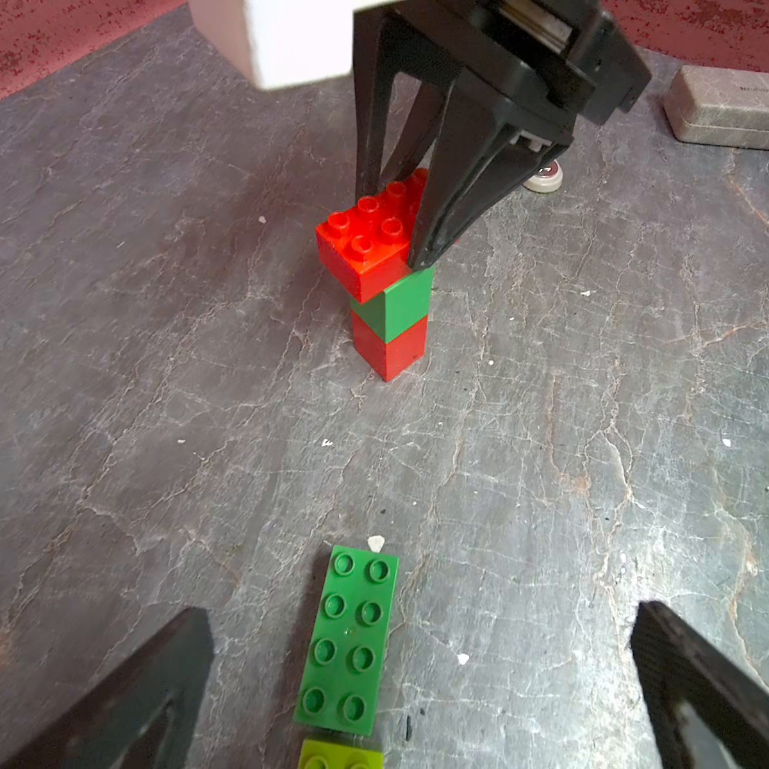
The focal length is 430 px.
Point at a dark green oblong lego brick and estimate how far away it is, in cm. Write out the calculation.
Pixel: (343, 668)
Opposite edges: (312, 633), (385, 647)
Apparent size = √((385 - 312)² + (647 - 633)²) = 74 px
Real size ≈ 3.2 cm
Depth = focal length × real size / apparent size = 430 × 3.2 / 74 = 18.6 cm
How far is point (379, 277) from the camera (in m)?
0.188
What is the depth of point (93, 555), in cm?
21.0
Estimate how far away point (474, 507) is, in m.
0.233
